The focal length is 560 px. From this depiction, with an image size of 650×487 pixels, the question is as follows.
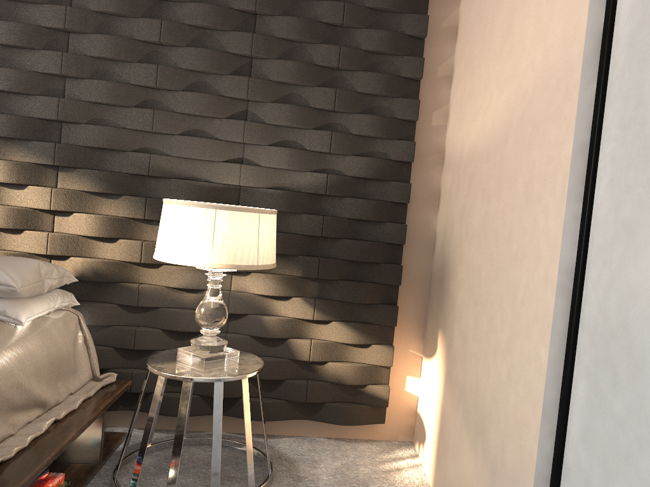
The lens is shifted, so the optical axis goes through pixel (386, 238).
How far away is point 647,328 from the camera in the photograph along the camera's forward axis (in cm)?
104

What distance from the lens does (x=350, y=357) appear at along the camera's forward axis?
107 inches

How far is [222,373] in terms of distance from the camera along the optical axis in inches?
82.4

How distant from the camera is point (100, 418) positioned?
2.21m

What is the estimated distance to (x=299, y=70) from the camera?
101 inches

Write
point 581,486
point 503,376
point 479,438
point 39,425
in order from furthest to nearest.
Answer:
point 39,425
point 479,438
point 503,376
point 581,486

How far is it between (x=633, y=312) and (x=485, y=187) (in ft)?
3.20

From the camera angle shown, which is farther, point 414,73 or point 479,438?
point 414,73

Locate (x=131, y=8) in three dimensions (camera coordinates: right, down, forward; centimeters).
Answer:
(-113, -102, 247)

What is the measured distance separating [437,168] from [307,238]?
73 cm

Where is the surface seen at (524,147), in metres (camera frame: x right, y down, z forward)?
(0.41, -0.27, 1.64)

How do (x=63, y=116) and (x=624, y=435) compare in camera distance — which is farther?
(x=63, y=116)

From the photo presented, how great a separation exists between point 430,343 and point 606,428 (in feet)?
5.04

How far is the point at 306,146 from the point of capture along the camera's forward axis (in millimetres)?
2620

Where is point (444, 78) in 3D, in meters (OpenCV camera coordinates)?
(0.29, -0.79, 2.76)

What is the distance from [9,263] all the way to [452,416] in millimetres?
1801

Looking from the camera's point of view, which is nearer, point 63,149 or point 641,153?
point 641,153

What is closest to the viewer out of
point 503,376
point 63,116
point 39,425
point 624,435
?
point 624,435

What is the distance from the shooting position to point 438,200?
2.79 m

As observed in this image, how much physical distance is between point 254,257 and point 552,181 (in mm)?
1143

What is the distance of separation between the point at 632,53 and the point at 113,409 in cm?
255

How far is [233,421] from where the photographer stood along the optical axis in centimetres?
271

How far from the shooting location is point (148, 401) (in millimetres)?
2591
